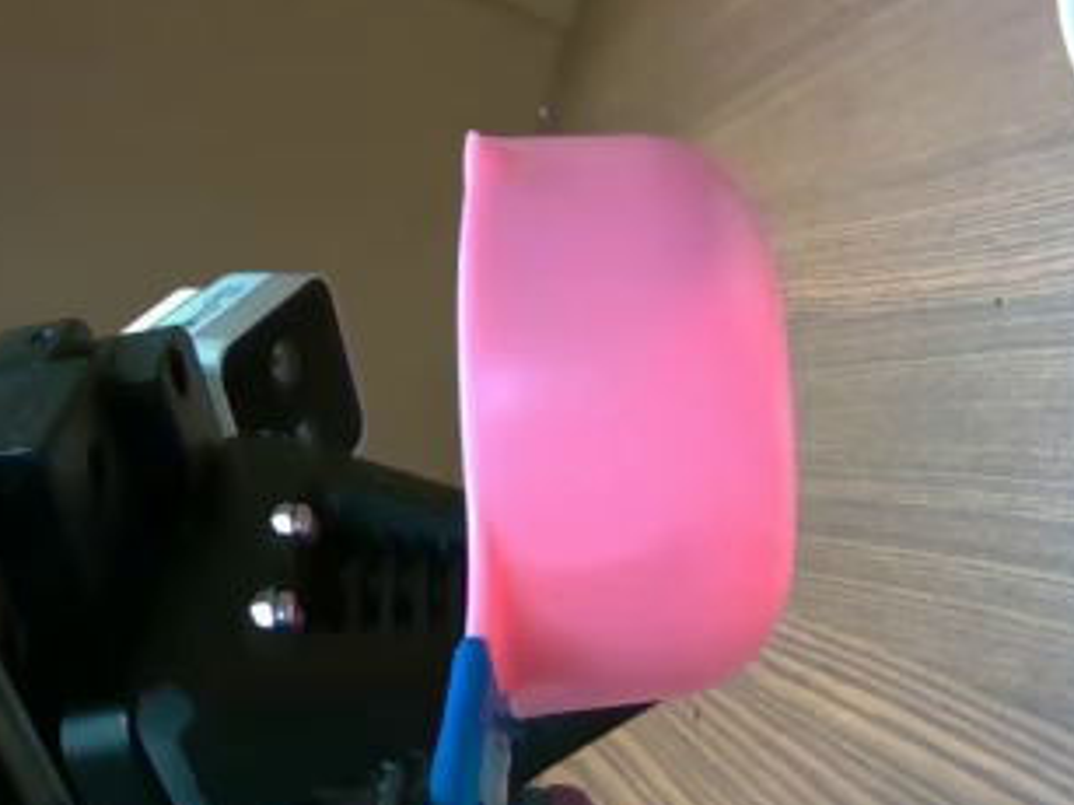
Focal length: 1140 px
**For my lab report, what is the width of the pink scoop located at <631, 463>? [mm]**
32 millimeters

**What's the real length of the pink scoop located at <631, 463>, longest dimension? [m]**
0.060 meters

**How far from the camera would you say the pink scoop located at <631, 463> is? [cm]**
11.0 centimeters

